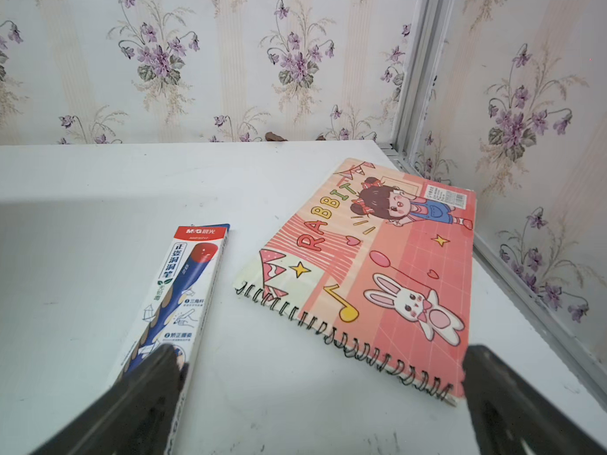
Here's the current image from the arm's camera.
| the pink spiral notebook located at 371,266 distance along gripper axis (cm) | 16.3 |
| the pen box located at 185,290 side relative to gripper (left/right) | left |
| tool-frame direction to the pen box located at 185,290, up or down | down |
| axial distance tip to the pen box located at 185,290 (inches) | 4.5 |
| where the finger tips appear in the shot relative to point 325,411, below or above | above |
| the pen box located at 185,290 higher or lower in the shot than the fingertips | higher |
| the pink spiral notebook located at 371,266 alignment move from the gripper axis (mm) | 52 right and 100 down |
